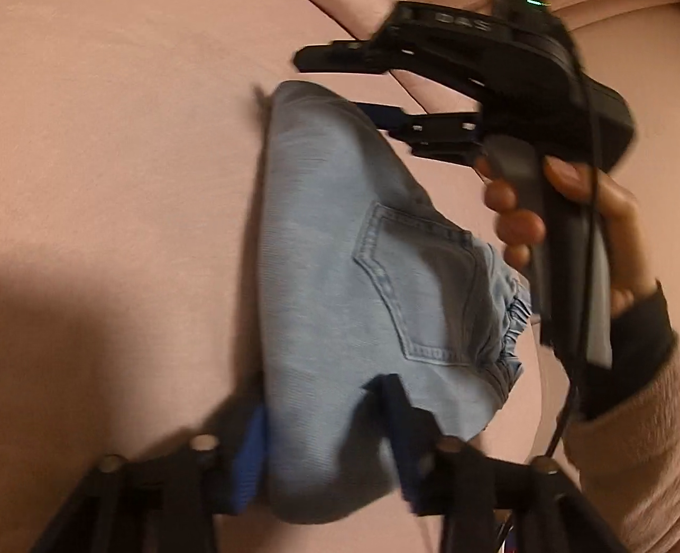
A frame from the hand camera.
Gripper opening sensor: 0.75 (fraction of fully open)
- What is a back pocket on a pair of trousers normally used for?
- It is normally used for carrying small items such as a wallet or phone.
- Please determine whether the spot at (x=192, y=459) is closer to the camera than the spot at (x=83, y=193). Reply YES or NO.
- YES.
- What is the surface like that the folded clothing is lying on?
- It is lying on a plain pinkish-beige surface.
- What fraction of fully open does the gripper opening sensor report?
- The sensor reports that the gripper is at 0.75 of fully open.
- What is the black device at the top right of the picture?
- A hand-held gripper
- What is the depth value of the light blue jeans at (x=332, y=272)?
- 0.142 m.
